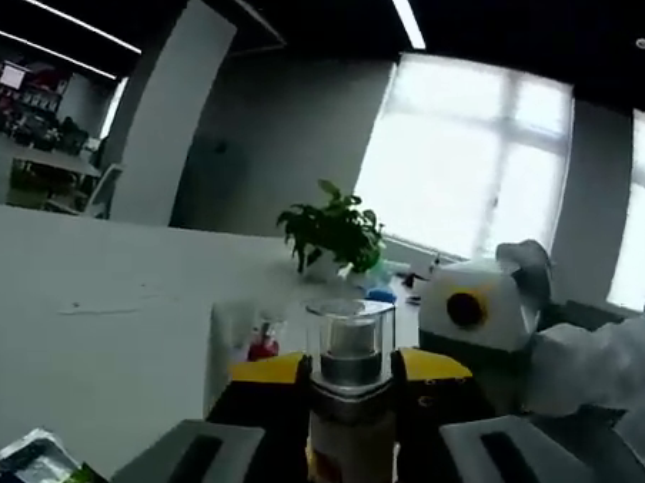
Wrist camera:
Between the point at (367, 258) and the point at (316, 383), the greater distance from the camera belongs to the point at (367, 258).
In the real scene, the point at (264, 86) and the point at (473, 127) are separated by 240 cm, point to point.
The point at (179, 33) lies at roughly 219 cm from the camera.
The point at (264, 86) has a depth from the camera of 323 cm.
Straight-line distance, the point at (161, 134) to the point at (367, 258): 249 cm.
